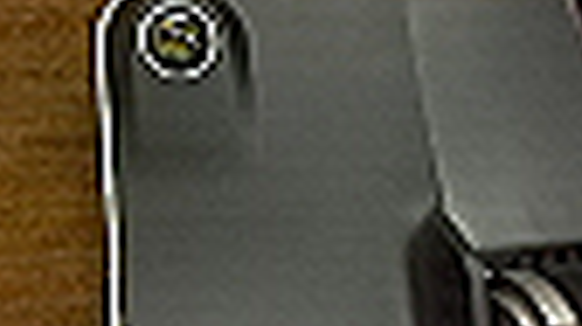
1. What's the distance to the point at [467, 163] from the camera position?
48.9 cm
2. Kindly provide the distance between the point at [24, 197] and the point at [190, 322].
25.1 cm
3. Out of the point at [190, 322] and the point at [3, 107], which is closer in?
the point at [190, 322]
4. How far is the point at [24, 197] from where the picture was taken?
57.8 cm
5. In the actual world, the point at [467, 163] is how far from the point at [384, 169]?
8.1 cm
